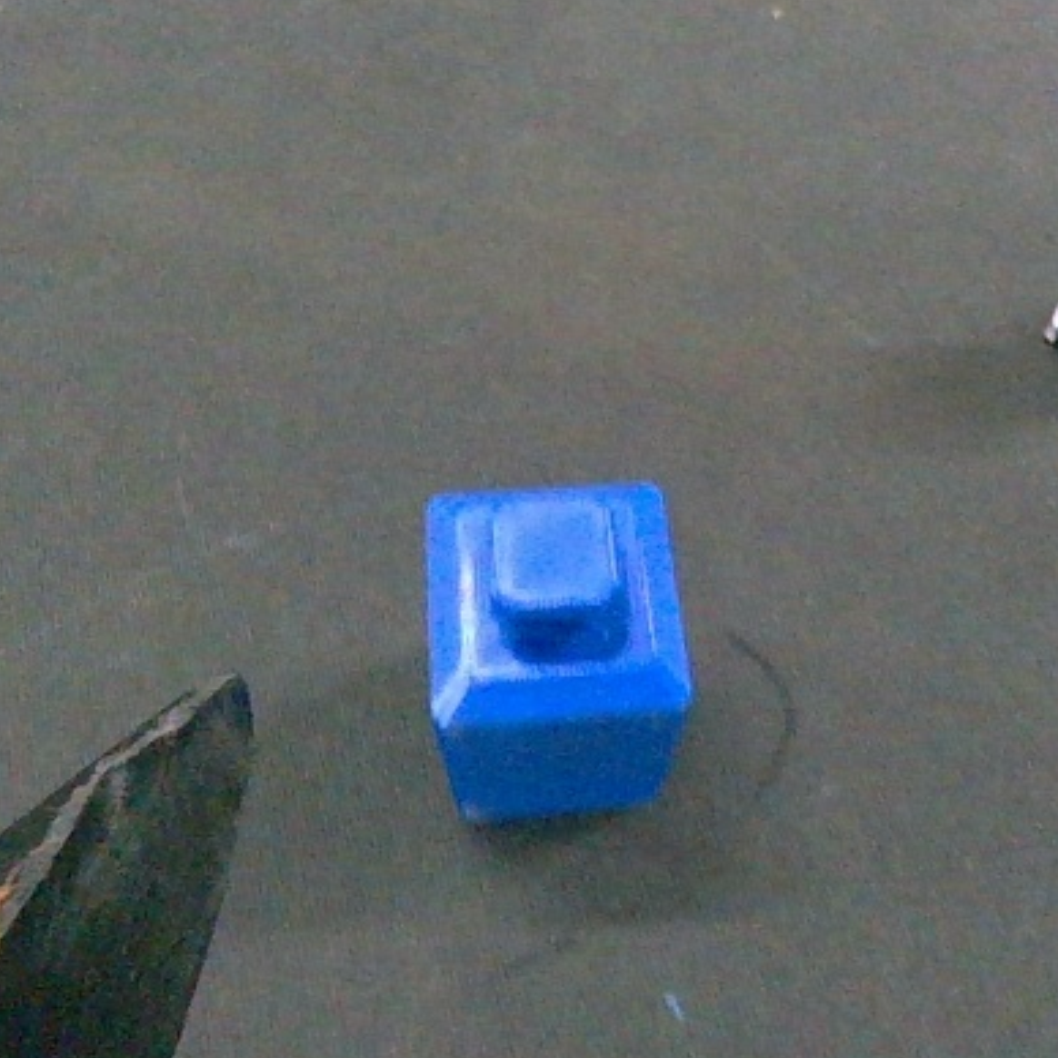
Prompt: How about the blue bin, does it exceed 30 millimeters across? (yes/no)
Response: yes

Prompt: Compute the depth of the blue bin in camera coordinates. (Unit: mm) A rough figure will do. Reply in plain English.
Response: The blue bin lies at roughly 190 millimeters from the camera.

